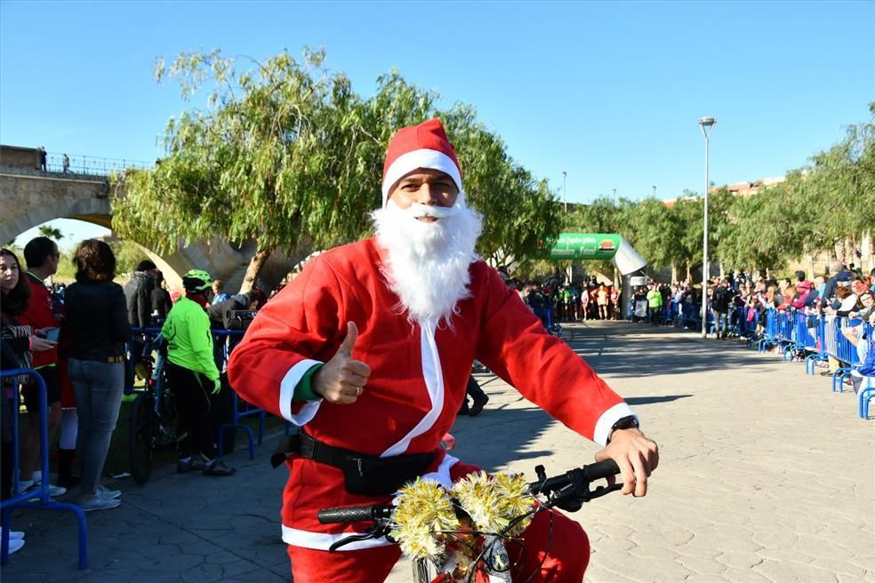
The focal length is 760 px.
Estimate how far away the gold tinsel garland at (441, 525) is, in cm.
197.9
